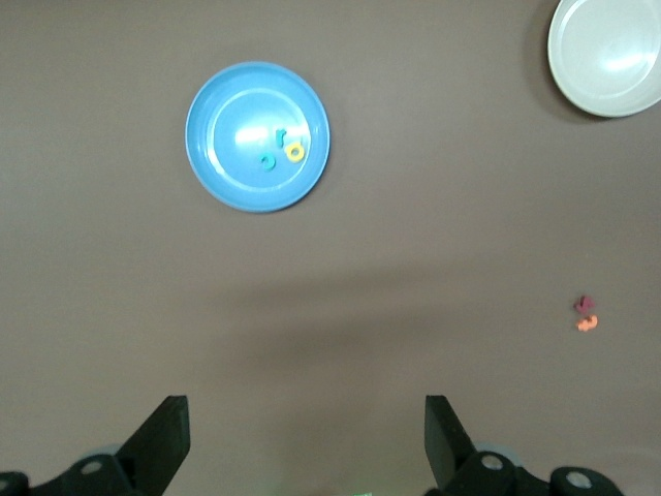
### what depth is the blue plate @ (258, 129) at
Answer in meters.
0.56

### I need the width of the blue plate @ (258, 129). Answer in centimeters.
20

